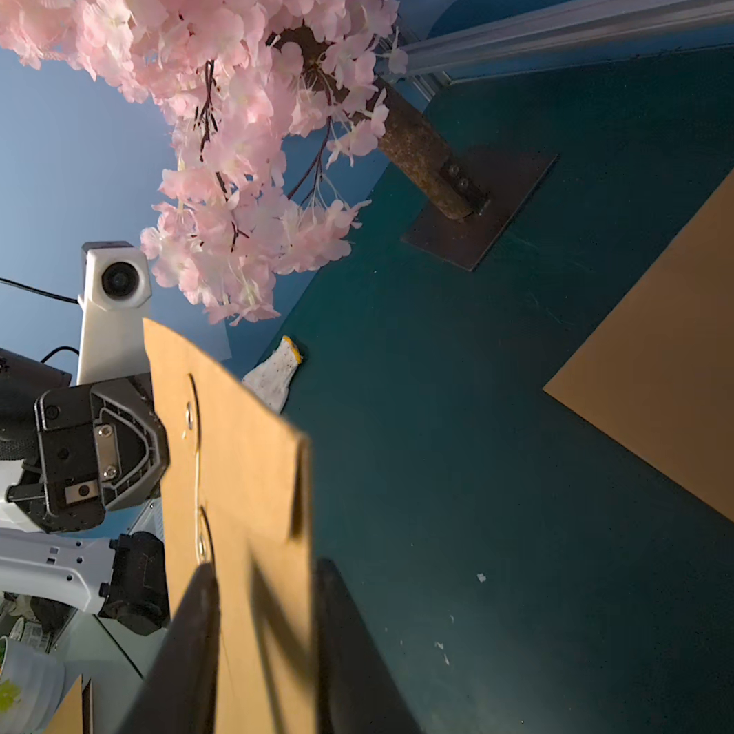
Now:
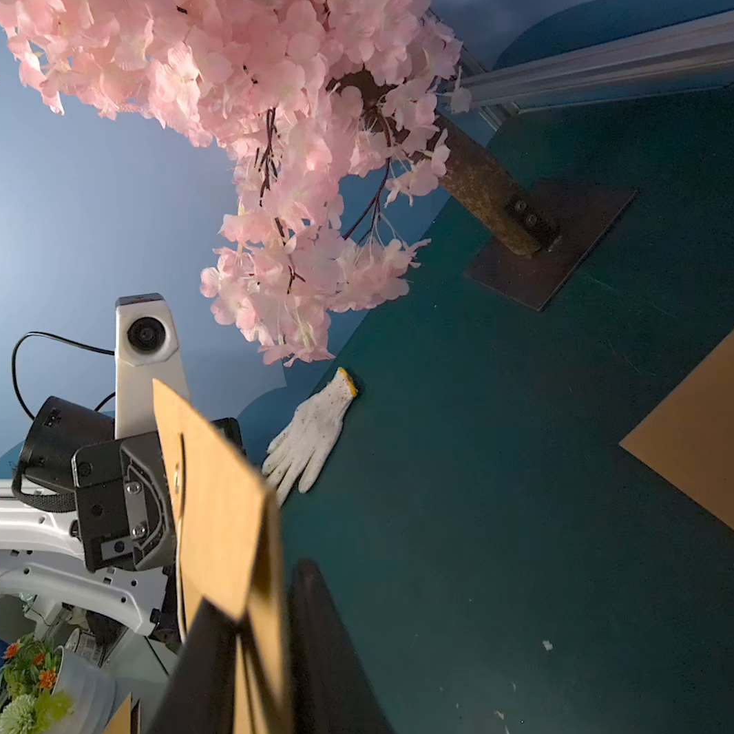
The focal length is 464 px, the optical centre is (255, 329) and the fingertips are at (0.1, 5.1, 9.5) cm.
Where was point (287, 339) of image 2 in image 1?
[232, 299]
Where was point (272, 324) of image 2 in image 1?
[216, 285]
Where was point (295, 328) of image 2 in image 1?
[240, 288]
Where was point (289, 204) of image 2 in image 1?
[231, 157]
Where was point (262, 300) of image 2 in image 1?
[205, 260]
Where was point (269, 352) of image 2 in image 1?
[214, 313]
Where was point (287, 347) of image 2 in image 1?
[232, 307]
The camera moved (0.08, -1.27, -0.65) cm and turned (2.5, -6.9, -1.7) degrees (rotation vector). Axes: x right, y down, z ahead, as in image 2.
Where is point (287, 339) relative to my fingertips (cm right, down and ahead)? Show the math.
Match in image 1: (232, 299)
Lens distortion: small, but non-square pixels can throw off triangulation
Depth by eye ≈ 35.3 cm
Right of the camera = (x - centre x) · depth / focal length = (287 - 255) · 35.3 / 464 = 2.4 cm
Down from the camera = (y - centre y) · depth / focal length = (339 - 329) · 35.3 / 464 = 0.8 cm
From the fingertips = (right, down, depth) - fingertips = (2.4, 0.8, 35.3) - (0.1, 5.1, 9.5) = (2.3, -4.3, 25.8) cm
Is that point where the fingertips would close? no
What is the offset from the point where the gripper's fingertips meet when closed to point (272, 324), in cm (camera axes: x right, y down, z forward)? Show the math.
Match in image 1: (216, 285)
Lens distortion: small, but non-square pixels can throw off triangulation
Depth by eye ≈ 35.4 cm
Right of the camera = (x - centre x) · depth / focal length = (272 - 255) · 35.4 / 464 = 1.3 cm
Down from the camera = (y - centre y) · depth / focal length = (324 - 329) · 35.4 / 464 = -0.4 cm
From the fingertips = (right, down, depth) - fingertips = (1.3, -0.4, 35.4) - (0.1, 5.1, 9.5) = (1.2, -5.5, 25.9) cm
Is that point where the fingertips would close? no
